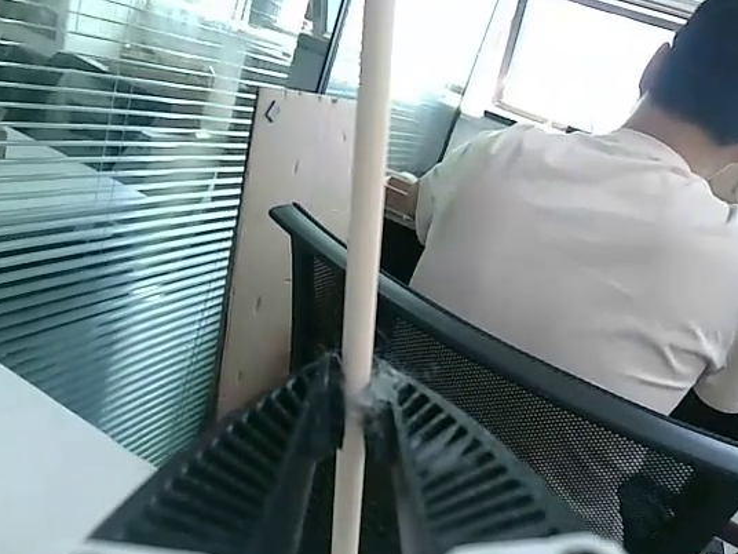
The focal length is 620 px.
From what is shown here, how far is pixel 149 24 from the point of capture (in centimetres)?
79.9

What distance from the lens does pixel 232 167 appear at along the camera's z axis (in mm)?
997

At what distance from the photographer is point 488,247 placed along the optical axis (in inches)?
27.78

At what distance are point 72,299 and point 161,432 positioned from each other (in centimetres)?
27.8

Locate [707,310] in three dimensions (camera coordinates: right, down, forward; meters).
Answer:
(0.335, 0.033, 0.628)

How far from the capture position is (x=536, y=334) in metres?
0.682

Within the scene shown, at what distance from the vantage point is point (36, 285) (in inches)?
31.90

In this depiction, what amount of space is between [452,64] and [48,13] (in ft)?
3.069

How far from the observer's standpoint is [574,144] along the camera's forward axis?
69.1 cm

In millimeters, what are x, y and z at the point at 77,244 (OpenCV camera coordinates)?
(-388, -43, 831)

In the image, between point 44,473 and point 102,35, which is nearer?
point 44,473

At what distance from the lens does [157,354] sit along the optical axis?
0.998m

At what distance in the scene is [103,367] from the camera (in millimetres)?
930

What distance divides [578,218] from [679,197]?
0.321ft

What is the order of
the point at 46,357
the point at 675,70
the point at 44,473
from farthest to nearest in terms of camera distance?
the point at 46,357 → the point at 675,70 → the point at 44,473

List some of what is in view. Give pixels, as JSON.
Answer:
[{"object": "wooden chopstick", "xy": [365, 178]}, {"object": "black mesh chair", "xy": [547, 400]}]

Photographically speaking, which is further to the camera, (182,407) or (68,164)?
(182,407)

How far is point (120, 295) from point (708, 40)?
80.5cm
